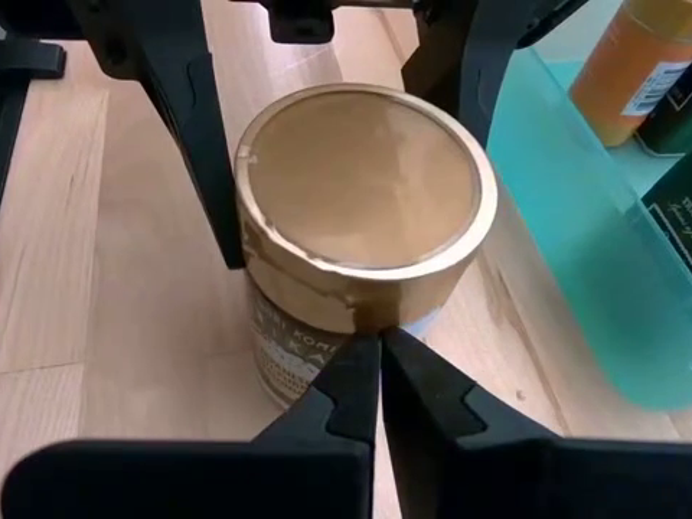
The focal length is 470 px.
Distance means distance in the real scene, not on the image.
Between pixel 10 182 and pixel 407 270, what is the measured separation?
0.735 ft

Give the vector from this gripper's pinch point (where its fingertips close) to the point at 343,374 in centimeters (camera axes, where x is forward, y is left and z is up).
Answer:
(-3.2, 0.8, 0.0)

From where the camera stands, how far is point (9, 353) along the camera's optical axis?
179mm

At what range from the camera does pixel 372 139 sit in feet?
0.40

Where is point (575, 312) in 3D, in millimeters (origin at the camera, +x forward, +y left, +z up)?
(220, -107, -25)

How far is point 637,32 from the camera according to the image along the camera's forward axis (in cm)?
23.7

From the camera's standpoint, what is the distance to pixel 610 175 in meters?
0.19

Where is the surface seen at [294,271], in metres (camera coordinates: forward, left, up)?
(0.102, 0.011, -0.003)

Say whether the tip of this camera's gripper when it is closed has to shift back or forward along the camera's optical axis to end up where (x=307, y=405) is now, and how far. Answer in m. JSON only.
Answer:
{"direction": "back", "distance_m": 0.042}

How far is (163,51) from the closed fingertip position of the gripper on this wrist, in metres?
0.09

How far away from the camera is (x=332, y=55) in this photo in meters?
0.32

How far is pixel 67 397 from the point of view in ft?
0.57

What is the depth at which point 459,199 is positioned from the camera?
0.365 ft

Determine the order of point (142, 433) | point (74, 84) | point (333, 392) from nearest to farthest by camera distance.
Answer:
point (333, 392), point (142, 433), point (74, 84)

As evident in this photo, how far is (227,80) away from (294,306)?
0.746ft

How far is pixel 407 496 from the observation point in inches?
3.19

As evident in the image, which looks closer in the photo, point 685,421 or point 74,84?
point 685,421

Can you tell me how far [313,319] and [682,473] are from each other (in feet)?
0.26

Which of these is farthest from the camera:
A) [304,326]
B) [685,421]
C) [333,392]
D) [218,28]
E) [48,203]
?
[218,28]

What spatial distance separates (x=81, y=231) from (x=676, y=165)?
0.840 feet

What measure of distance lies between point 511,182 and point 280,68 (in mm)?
163

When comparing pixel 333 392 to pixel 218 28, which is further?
pixel 218 28

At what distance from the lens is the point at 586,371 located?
20.6 centimetres

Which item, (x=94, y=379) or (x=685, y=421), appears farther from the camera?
(x=685, y=421)

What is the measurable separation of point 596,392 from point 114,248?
0.22 metres

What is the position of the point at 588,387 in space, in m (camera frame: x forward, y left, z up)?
(0.202, -0.104, -0.055)

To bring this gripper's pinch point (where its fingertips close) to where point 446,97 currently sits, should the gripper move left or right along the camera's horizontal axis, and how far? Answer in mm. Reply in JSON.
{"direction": "right", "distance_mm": 24}
